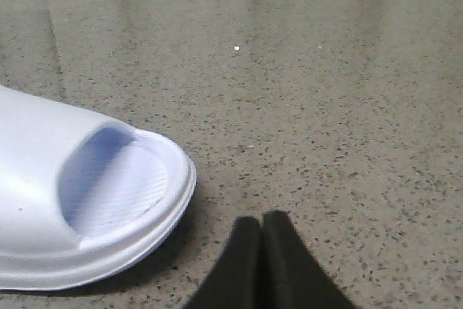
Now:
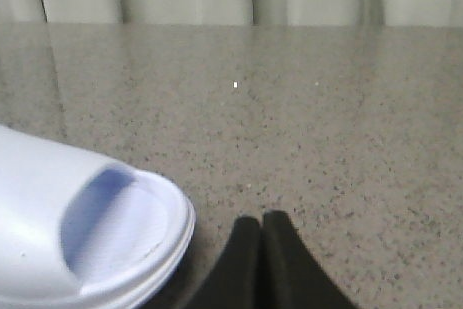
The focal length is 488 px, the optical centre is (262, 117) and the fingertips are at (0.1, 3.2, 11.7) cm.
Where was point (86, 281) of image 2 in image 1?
[85, 236]
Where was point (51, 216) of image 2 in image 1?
[48, 173]
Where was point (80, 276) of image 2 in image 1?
[79, 231]
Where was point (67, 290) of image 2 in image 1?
[66, 244]
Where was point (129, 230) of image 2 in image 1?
[128, 187]
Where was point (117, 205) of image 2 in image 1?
[116, 163]
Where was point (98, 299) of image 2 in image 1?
[97, 253]
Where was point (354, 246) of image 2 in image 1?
[358, 204]
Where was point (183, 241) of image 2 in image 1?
[184, 198]
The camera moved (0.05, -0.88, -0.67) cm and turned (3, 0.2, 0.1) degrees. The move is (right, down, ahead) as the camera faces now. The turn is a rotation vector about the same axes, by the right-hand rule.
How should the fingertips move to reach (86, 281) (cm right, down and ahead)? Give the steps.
Same point in image 1: (85, 236)
Lens distortion: small
With the camera's turn undone = (85, 236) rotated by (-3, -0.2, -0.1) degrees = (81, 264)
Shift in y = 264 - 281 = -17 px
Pixels from centre = 264 - 117 = 147 px
Depth = (focal length * move down - pixels from centre * move ahead) / shift = (488 * (-0.88) - 147 * (-0.67)) / (-17) = (-429.44 - (-98.49)) / (-17) = -330.95 / (-17) = 19.5 cm
Right of the camera ≈ -6.9 cm
Down from the camera ≈ 6.4 cm
Offset = (right, down, depth) - fingertips = (-6.9, 6.4, 19.5) - (0.1, 3.2, 11.7) = (-7.0, 3.2, 7.8) cm
Would closing now pinch that exact spot? no
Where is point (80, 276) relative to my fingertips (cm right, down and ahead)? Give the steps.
Same point in image 1: (79, 231)
Lens distortion: small
With the camera's turn undone = (79, 231) rotated by (-3, -0.2, -0.1) degrees = (75, 259)
Shift in y = 259 - 276 = -17 px
Pixels from centre = 259 - 117 = 142 px
Depth = (focal length * move down - pixels from centre * move ahead) / shift = (488 * (-0.88) - 142 * (-0.67)) / (-17) = (-429.44 - (-95.14)) / (-17) = -334.3 / (-17) = 19.7 cm
Right of the camera = (x - centre x) * depth / focal length = (80 - 262) * 19.7 / 488 = -7.3 cm
Down from the camera = (y - centre y) * depth / focal length = (276 - 117) * 19.7 / 488 = 6.4 cm
Offset = (right, down, depth) - fingertips = (-7.3, 6.4, 19.7) - (0.1, 3.2, 11.7) = (-7.4, 3.2, 8.0) cm
Would closing now pinch that exact spot? no
